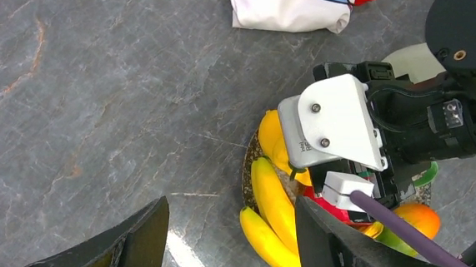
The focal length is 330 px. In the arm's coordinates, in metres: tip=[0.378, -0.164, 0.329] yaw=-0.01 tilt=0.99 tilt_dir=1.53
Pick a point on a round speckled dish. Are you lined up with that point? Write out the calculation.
Round speckled dish: pixel (422, 195)
Where the gripper would land if it went straight down: (222, 200)
Gap right in the image ≈ 0.287 m
Gap up in the image ≈ 0.005 m
Image right, in the arm's axes = (cos(yaw), sin(yaw)) = (cos(-0.01), sin(-0.01)) = (1.000, -0.010)
Image up, in the arm's axes = (-sin(yaw), cos(yaw)) = (0.010, 1.000)
Move = gap right · image right + gap up · image up = 0.287 · (1.000, -0.010) + 0.005 · (0.010, 1.000) = (0.287, 0.002) m
Goal = tip + move = (0.378, -0.164) + (0.287, 0.002) = (0.665, -0.162) m
Length of the move = √(0.287² + 0.002²) = 0.287 m
Lined up (within 0.02 m)? 0.287 ≥ 0.02, so no
